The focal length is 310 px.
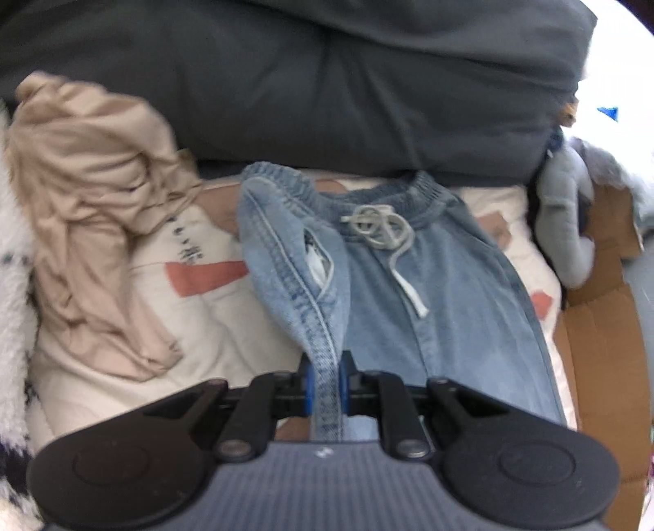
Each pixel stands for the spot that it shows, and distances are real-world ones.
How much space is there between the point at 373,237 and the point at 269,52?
0.771 feet

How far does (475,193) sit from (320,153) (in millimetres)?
314

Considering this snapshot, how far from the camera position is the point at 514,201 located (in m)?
0.51

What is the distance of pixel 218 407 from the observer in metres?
0.08

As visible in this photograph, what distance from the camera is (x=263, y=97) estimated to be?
262mm

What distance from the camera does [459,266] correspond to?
0.41 metres

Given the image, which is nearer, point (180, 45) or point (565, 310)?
point (180, 45)

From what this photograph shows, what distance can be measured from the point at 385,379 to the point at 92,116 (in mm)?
265

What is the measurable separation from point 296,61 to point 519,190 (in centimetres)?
49.9

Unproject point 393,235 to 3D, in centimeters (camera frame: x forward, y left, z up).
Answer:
(34.7, -7.8, 5.7)

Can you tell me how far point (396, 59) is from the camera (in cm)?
27.7

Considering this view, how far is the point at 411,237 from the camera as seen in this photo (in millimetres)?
366

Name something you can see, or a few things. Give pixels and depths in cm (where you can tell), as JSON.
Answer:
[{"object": "cardboard box", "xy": [605, 347]}, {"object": "grey plush toy", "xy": [568, 229], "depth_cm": 41.6}, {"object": "crumpled beige garment", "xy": [94, 221], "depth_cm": 18.5}, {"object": "cream printed bedsheet", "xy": [204, 327], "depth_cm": 26.5}, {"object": "dark grey pillow", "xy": [327, 82], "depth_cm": 28.2}, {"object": "white fluffy blanket", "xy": [12, 327]}]

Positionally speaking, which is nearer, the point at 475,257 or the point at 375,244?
the point at 375,244

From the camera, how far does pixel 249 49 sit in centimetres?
21.8

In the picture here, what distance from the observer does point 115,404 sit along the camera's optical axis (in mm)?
204

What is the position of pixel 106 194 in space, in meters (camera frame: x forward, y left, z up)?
(0.186, 0.173, 0.070)

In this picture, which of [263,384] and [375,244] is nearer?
[263,384]
